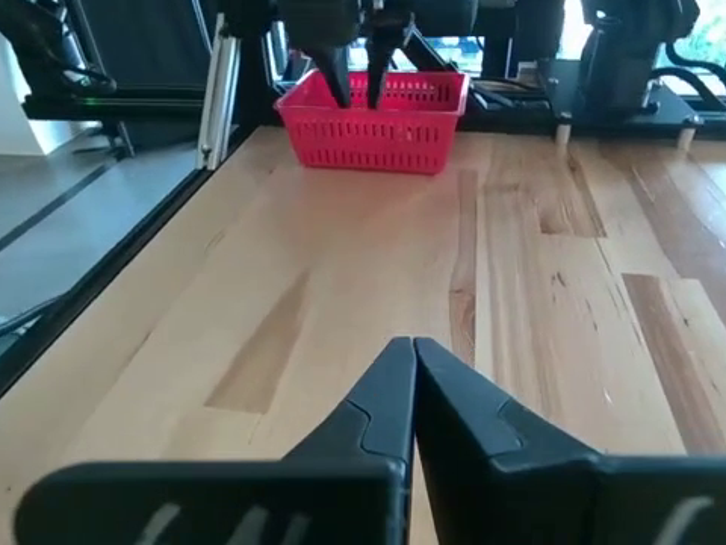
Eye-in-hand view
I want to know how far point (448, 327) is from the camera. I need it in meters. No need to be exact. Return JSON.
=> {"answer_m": 0.26}
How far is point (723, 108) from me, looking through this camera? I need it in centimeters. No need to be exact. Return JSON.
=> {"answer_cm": 44}
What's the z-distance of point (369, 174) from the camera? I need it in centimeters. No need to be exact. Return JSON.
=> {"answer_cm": 41}
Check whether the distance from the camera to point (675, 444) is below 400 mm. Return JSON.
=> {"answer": true}
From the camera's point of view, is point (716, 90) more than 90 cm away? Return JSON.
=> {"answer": false}
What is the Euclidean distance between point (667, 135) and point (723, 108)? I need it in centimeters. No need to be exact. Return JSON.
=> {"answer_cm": 6}
